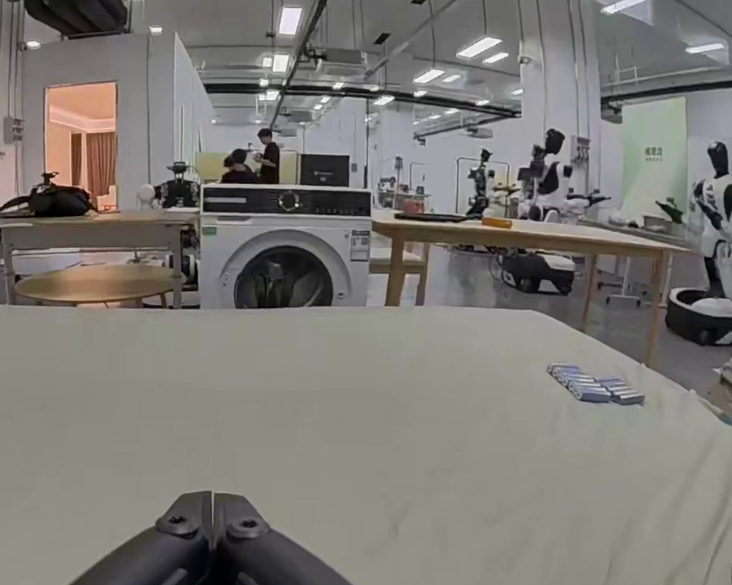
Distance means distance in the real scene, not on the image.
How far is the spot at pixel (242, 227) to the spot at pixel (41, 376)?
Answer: The estimated distance from the spot at pixel (41, 376) to the spot at pixel (242, 227) is 984mm.
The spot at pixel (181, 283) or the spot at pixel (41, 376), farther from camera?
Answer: Of the two, the spot at pixel (181, 283) and the spot at pixel (41, 376), the farther is the spot at pixel (181, 283).
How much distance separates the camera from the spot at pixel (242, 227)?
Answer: The distance between the camera and the spot at pixel (242, 227) comes out to 1440mm.
